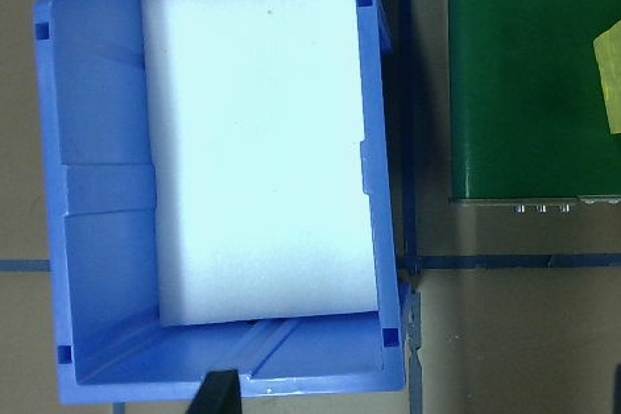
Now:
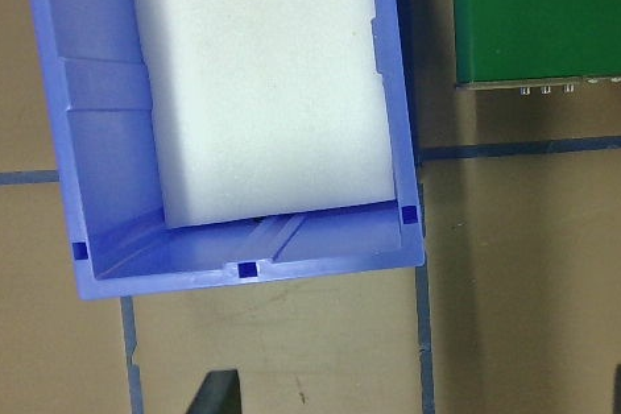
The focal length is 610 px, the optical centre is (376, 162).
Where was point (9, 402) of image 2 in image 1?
out of view
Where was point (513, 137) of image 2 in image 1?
[513, 250]
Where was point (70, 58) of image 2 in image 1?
[74, 165]
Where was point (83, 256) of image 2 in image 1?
[67, 360]
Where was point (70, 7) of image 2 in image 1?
[80, 116]
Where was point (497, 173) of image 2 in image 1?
[496, 285]
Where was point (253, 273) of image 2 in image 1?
hidden
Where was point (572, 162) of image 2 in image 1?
[574, 279]
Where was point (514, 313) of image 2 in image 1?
out of view
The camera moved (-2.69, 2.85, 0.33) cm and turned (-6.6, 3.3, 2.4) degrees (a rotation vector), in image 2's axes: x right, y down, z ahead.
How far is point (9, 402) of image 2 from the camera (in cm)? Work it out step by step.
Match in image 1: out of view, so can't triangulate
Estimated depth ≈ 51.8 cm
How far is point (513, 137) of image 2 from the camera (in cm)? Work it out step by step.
Match in image 1: (513, 250)
Lens distortion: small
Corrected for the turn = (513, 250) rotated by (6.6, -3.3, -2.4) degrees = (477, 174)
Disparity in y = 174 − 137 = 37 px
Pixels from centre = 174 − 162 = 12 px
Depth = (focal length × move down − pixels from centre × move ahead) ÷ disparity = (610 × 2.85 − 12 × 0.33) ÷ 37 = (1738.5 − 3.96) ÷ 37 = 1734.54 ÷ 37 = 46.9 cm
